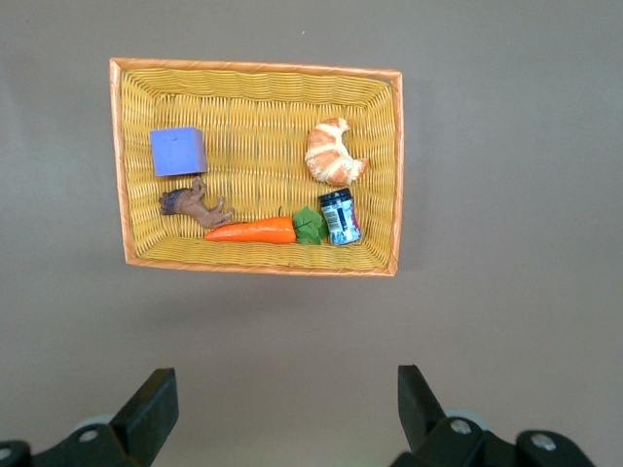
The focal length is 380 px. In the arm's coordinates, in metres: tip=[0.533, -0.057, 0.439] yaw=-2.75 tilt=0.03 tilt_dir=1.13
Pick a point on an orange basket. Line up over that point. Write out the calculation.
Orange basket: pixel (255, 73)
Going straight down, the gripper lands at: (310, 238)
Gap right in the image ≈ -0.069 m
Gap up in the image ≈ 0.230 m
Image right, in the arm's axes = (cos(yaw), sin(yaw)) = (cos(-2.75), sin(-2.75)) = (-0.924, -0.382)
Image up, in the arm's axes = (-sin(yaw), cos(yaw)) = (0.382, -0.924)
Move = gap right × image right + gap up × image up = -0.069 × (-0.924, -0.382) + 0.230 × (0.382, -0.924) = (0.152, -0.186) m
Goal = tip + move = (0.533, -0.057) + (0.152, -0.186) = (0.685, -0.243) m
Distance to move = √(0.152² + (-0.186)²) = 0.240 m
Lined up to begin with (within 0.02 m)? 0.240 ≥ 0.02, so no
